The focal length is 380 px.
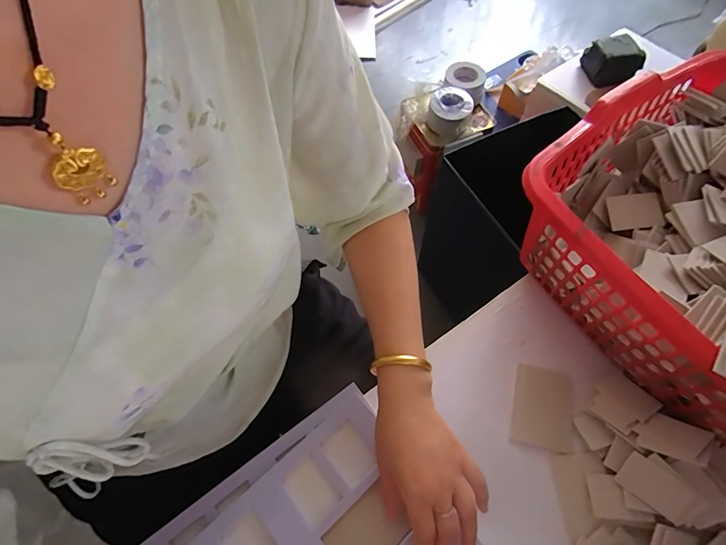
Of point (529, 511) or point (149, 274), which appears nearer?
point (149, 274)

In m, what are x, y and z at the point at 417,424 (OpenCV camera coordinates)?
(0.049, 0.137, 0.342)

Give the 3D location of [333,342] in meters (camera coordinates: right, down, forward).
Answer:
(-0.038, 0.091, 0.495)

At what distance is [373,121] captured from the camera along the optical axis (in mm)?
323

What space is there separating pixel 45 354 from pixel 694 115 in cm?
64.1

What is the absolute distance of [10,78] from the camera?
0.139 metres

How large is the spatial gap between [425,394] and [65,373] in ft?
0.896

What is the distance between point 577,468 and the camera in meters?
0.399

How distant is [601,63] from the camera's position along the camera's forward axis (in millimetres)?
1126

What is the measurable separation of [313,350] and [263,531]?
190mm

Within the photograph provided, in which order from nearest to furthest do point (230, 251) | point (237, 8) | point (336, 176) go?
1. point (237, 8)
2. point (230, 251)
3. point (336, 176)

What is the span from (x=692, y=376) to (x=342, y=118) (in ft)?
1.249

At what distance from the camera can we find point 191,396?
1.079 feet

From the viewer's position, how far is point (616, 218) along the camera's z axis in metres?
0.452

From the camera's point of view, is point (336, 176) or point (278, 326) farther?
point (278, 326)

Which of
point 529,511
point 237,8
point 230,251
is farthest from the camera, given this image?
point 529,511

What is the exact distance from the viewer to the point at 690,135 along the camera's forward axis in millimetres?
426

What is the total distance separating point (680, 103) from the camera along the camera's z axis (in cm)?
45.4

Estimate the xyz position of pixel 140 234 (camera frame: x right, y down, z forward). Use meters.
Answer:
(-0.116, -0.020, 0.197)

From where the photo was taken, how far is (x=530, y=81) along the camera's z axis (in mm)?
1419

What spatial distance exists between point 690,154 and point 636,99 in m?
0.085

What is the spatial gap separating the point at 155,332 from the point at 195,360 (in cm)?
4.3

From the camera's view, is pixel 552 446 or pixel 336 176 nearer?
pixel 336 176
